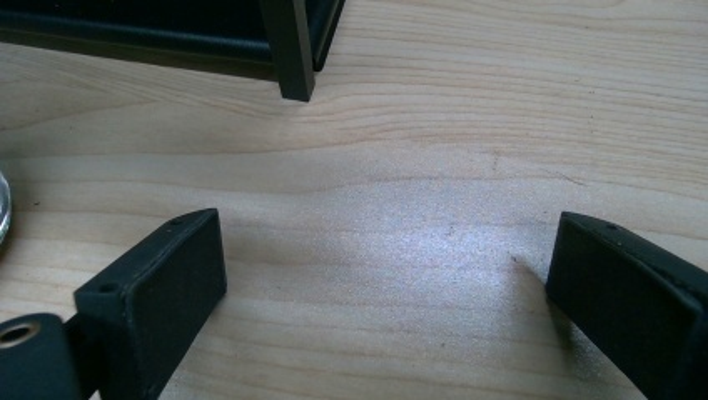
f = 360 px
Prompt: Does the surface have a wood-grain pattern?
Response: Yes, it does.

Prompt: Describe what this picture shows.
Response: Two black gripper fingers are open over a pale wood-grain surface, with part of a dark rack-like object at the top left and the edge of something shiny at the left.

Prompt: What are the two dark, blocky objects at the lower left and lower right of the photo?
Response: They are the fingers of a gripper.

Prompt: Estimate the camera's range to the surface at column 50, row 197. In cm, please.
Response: 14.6

